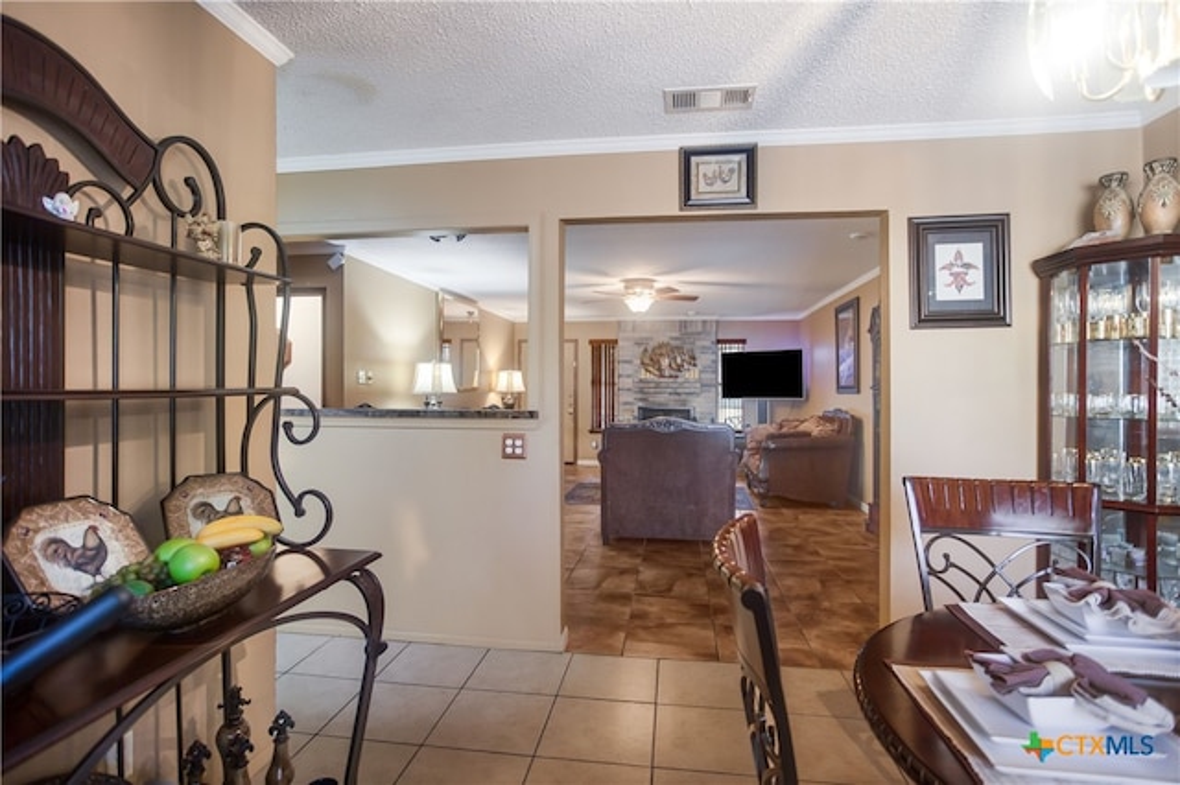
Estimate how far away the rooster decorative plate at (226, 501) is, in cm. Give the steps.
Edge pixels: (161, 514), (273, 492)
Physical span ~ 28.0 cm
Span in the image = sqrt((273 - 161)**2 + (514 - 492)**2) = 114 px
Focal length ~ 550 px
Distance = focal length * physical span / span in the image = 550 * 28.0 / 114 = 135.1 cm
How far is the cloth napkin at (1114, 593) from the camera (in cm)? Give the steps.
Edge pixels: (1054, 573), (1177, 611)
Physical span ~ 25.7 cm
Span in the image = sqrt((1177 - 1054)**2 + (611 - 573)**2) = 129 px
Distance = focal length * physical span / span in the image = 550 * 25.7 / 129 = 109.6 cm
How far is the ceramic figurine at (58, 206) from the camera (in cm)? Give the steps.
Edge pixels: (42, 203), (79, 203)
Physical span ~ 7.3 cm
Span in the image = 79 - 42 = 37 px
Distance = focal length * physical span / span in the image = 550 * 7.3 / 37 = 108.5 cm
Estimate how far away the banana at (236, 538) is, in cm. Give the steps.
Edge pixels: (200, 544), (264, 532)
Physical span ~ 13.7 cm
Span in the image = sqrt((264 - 200)**2 + (544 - 532)**2) = 65 px
Distance = focal length * physical span / span in the image = 550 * 13.7 / 65 = 115.9 cm
